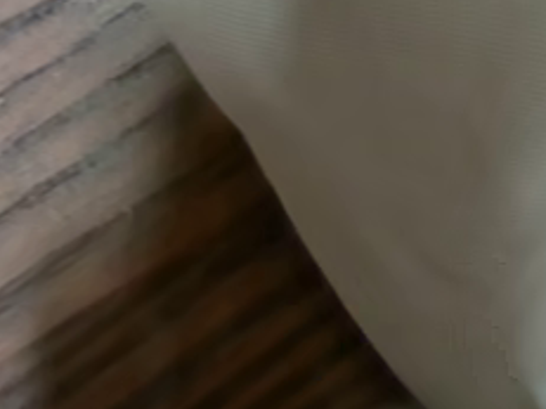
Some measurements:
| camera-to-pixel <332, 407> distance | 9.6 centimeters |
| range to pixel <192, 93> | 8.7 centimeters |
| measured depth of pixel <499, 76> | 7.8 centimeters |
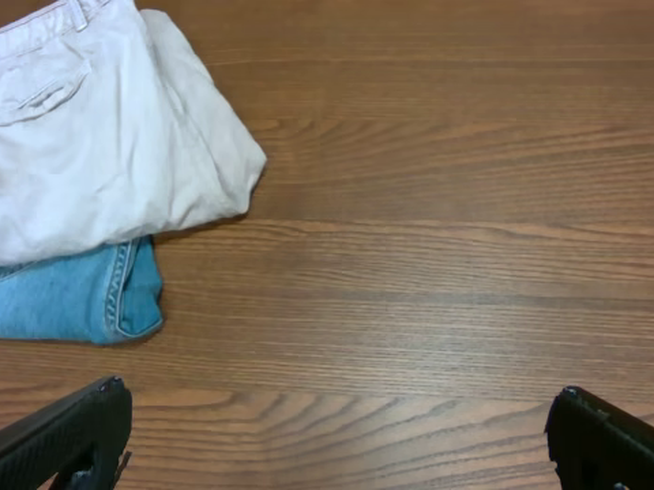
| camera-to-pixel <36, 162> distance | 38.9 centimeters |
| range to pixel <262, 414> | 36.0 centimeters |
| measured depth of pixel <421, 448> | 34.2 centimeters |
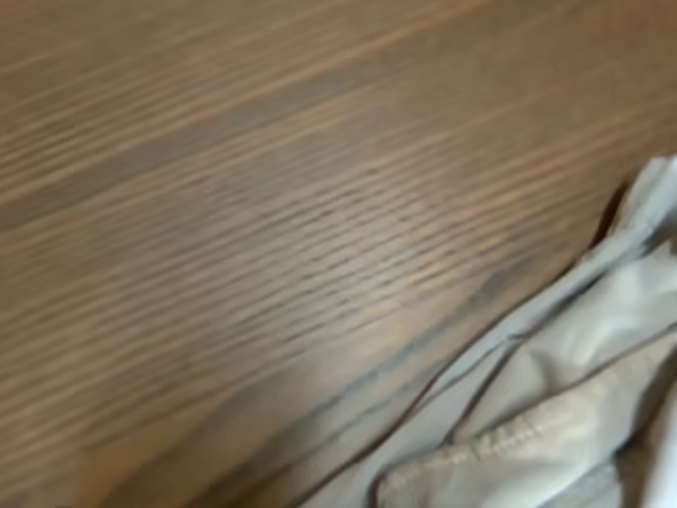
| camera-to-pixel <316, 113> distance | 25.6 centimeters |
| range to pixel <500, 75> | 26.5 centimeters |
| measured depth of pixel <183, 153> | 24.9 centimeters |
